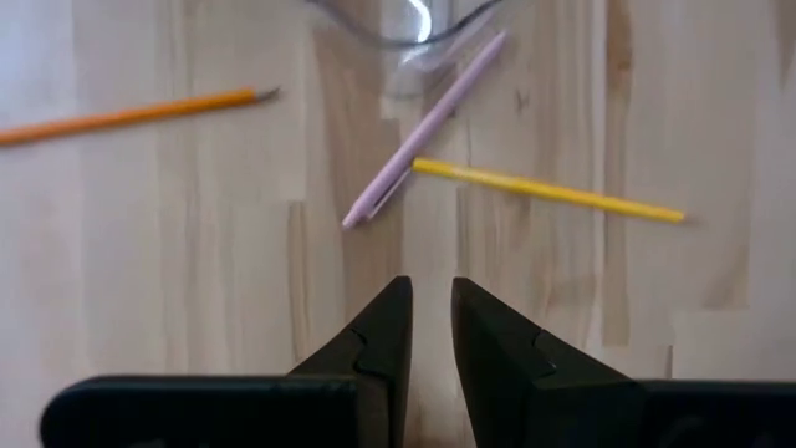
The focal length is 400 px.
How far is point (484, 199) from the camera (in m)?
0.239
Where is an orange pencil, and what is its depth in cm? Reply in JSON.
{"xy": [233, 98], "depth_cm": 23.3}
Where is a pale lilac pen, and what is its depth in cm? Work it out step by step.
Pixel: (393, 173)
Edge pixels: (347, 228), (506, 38)
Size in the image = sqrt((506 - 347)^2 + (228 - 38)^2) = 248 px
Real size: about 14.4 cm
Distance = focal length * real size / size in the image = 400 * 14.4 / 248 = 23.2 cm
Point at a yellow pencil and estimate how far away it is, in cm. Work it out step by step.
Pixel: (432, 167)
Edge pixels: (414, 163), (683, 219)
Size in the image = sqrt((683 - 414)^2 + (219 - 163)^2) = 275 px
Real size: about 16.4 cm
Distance = focal length * real size / size in the image = 400 * 16.4 / 275 = 23.9 cm
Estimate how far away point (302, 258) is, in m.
0.240
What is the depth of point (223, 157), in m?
0.237
